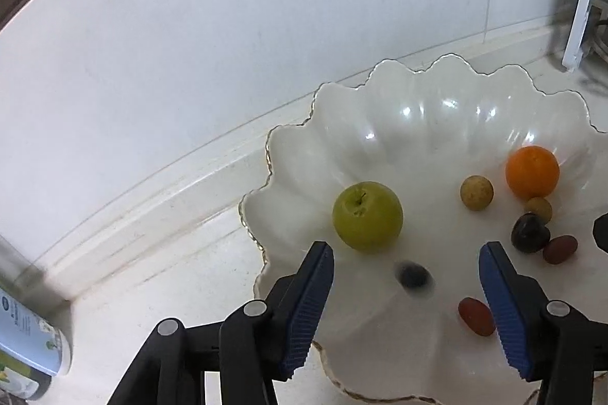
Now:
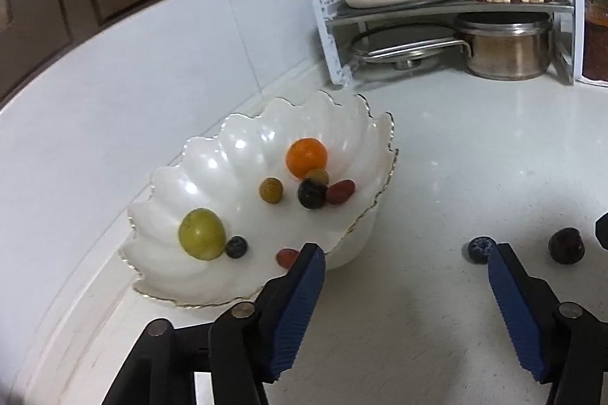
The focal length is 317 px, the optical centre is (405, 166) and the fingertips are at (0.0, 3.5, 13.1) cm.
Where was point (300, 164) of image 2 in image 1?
[526, 183]
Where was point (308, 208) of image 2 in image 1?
[516, 248]
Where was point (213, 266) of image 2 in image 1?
[365, 265]
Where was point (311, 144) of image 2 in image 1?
[550, 163]
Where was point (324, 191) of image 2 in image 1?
[547, 243]
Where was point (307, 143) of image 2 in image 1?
[547, 160]
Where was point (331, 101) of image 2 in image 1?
[587, 116]
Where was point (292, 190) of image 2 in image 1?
[500, 207]
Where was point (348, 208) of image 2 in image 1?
[560, 273]
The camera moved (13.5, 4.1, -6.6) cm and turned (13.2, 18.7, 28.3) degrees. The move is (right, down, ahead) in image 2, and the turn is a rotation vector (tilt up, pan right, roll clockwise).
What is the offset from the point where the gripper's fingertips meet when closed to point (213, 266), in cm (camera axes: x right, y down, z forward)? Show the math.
Same point in image 1: (365, 265)
Lens distortion: too large to triangulate
Estimated depth ≈ 24.4 cm
Right of the camera ≈ -17.8 cm
Down from the camera ≈ 9.3 cm
Offset = (right, down, depth) - fingertips = (-17.8, 9.3, 24.4) - (0.0, 3.5, 13.1) = (-17.8, 5.8, 11.3) cm
Would closing now pinch that exact spot? no
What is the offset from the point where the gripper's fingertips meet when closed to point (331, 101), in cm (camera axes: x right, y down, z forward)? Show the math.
Same point in image 1: (587, 116)
Lens distortion: too large to triangulate
Estimated depth ≈ 34.8 cm
Right of the camera ≈ -8.4 cm
Down from the camera ≈ -7.4 cm
Offset = (right, down, depth) - fingertips = (-8.4, -7.4, 34.8) - (0.0, 3.5, 13.1) = (-8.4, -10.9, 21.7) cm
Would closing now pinch that exact spot? no
